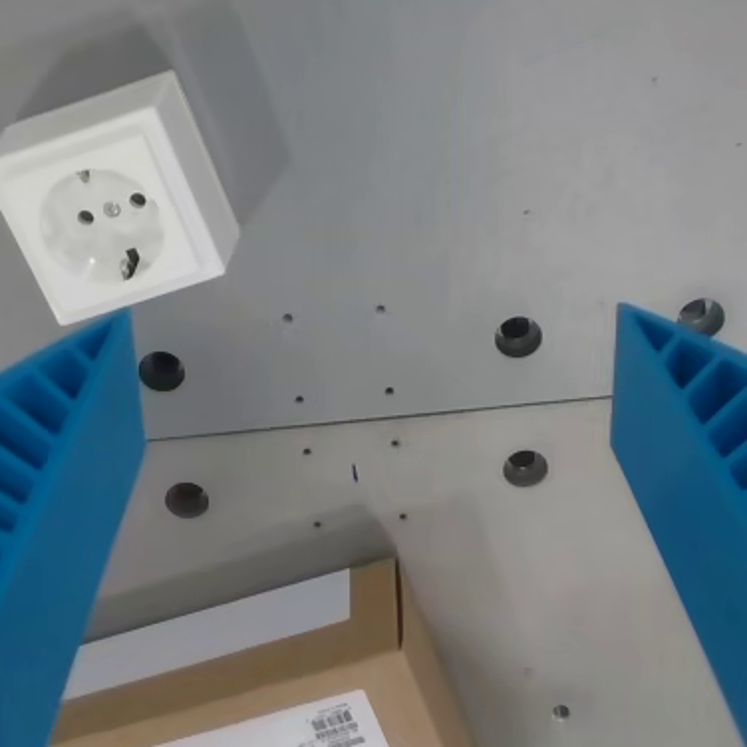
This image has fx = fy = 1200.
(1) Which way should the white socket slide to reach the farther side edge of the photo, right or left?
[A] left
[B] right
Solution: B
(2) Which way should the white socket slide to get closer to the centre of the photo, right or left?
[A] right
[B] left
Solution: A
